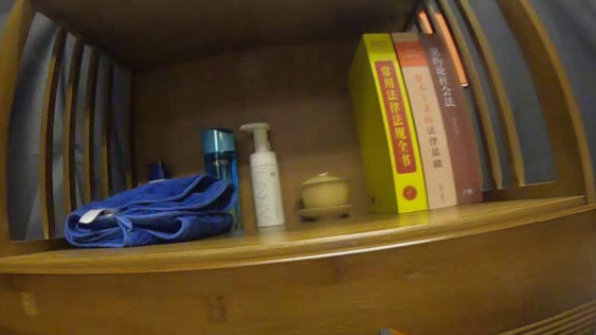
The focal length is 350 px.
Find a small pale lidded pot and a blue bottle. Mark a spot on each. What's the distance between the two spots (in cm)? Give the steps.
Small pale lidded pot: at (324, 193), depth: about 50.8 cm
Blue bottle: at (219, 163), depth: about 53.8 cm
Gap in the image plane: about 17.2 cm
Depth gap = 53.8 - 50.8 = 3.0 cm
Distance = sqrt(gap in the image plane^2 + depth gap^2) = sqrt(17.2^2 + 3.0^2) = 17.5 cm
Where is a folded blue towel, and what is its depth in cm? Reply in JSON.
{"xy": [152, 211], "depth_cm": 33.8}
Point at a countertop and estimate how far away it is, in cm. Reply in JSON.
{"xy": [285, 241], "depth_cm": 23.6}
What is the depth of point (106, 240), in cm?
33.8
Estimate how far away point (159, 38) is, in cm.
51.3
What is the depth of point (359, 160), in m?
0.58
